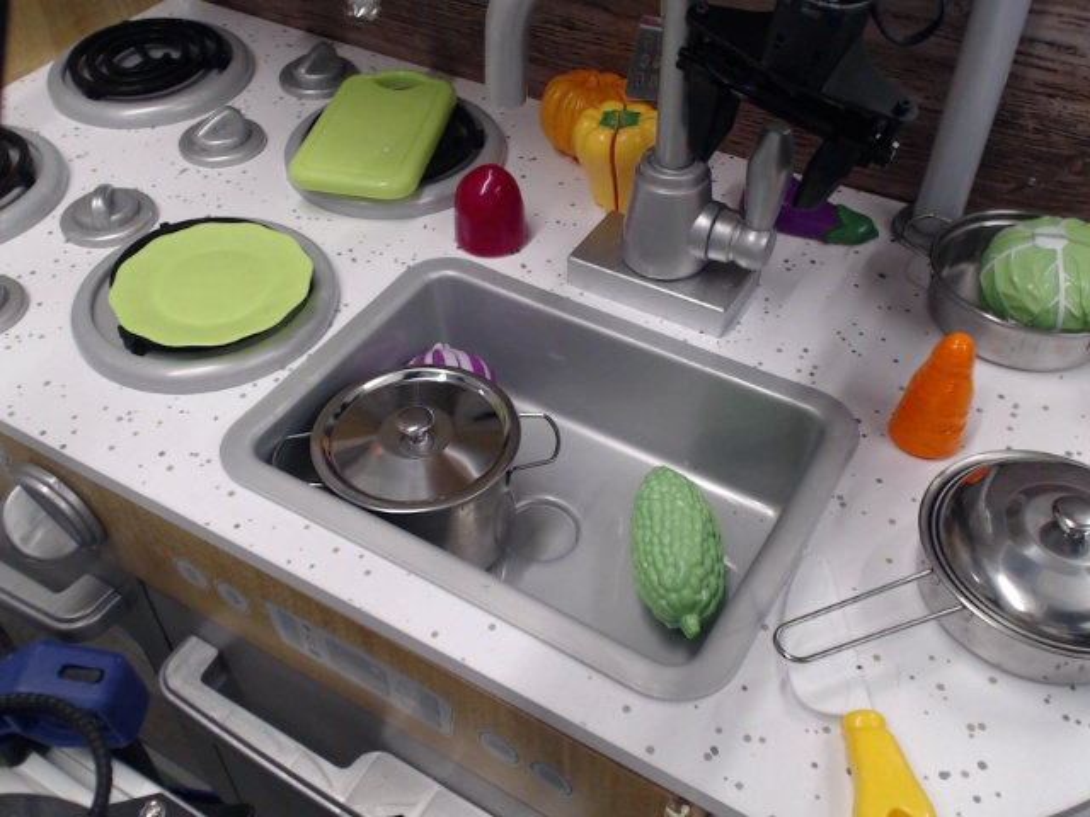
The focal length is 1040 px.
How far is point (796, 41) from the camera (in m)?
0.403
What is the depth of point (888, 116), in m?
0.414
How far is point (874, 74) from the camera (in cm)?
42.4
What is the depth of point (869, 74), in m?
0.423
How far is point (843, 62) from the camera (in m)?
0.426
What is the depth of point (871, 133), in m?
0.426
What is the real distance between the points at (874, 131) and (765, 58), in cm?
5.7
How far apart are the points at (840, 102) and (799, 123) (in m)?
0.028
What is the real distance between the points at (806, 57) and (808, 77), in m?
0.010
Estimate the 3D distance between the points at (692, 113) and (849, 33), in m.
0.078
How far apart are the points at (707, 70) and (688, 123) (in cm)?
3.1
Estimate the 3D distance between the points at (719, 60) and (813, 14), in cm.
6.5
